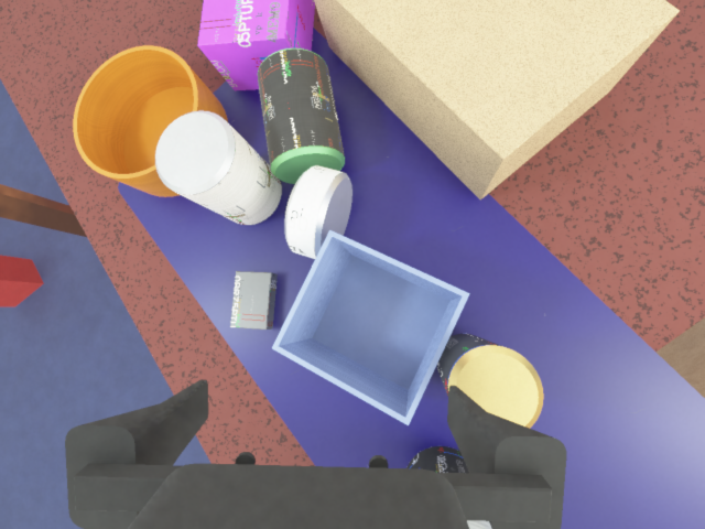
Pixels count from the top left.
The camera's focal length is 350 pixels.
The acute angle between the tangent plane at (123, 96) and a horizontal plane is 88°.
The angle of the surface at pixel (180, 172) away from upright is 90°.
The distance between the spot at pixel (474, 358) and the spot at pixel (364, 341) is 16 cm.
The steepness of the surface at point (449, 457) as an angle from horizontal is 90°.
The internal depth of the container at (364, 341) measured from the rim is 9 cm.
